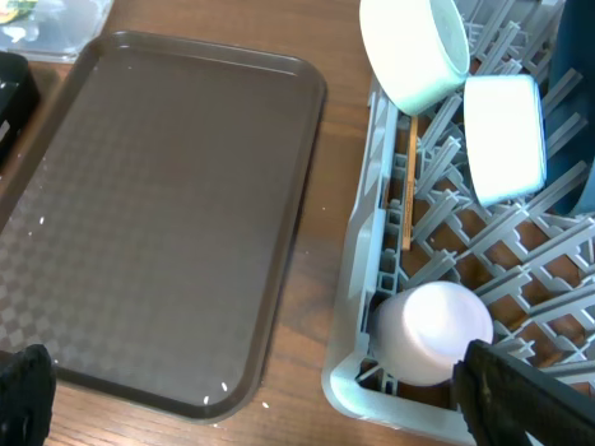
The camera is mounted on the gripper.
Looking down the gripper's axis, the fingertips are behind the black tray seen at (122,266) by 27 centimeters.
The left-right offset of the black tray seen at (122,266) with respect to the end effector is 12 centimeters left.
